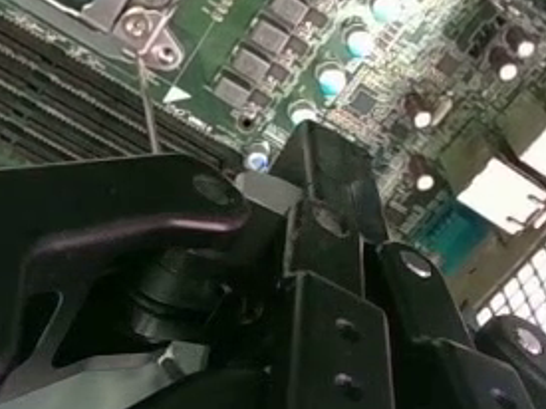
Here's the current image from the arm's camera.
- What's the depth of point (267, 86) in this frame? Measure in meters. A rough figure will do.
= 0.25
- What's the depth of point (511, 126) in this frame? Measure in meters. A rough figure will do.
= 0.24
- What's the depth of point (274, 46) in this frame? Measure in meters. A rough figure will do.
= 0.23
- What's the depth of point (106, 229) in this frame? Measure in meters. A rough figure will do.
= 0.09
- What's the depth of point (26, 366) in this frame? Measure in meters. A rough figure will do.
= 0.09
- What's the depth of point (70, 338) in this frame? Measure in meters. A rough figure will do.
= 0.10
